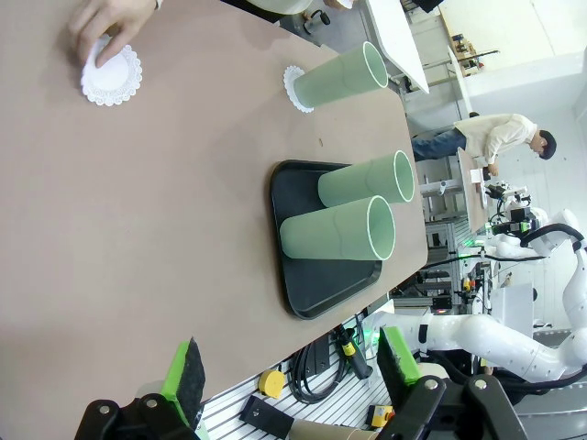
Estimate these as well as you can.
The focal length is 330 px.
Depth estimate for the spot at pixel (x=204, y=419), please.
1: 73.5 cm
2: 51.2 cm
2
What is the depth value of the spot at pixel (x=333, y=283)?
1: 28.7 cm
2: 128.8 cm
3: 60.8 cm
3
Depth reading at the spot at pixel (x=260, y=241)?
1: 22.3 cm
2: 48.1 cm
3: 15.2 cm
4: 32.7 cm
2
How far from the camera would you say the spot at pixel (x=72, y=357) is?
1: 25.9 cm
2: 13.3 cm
1
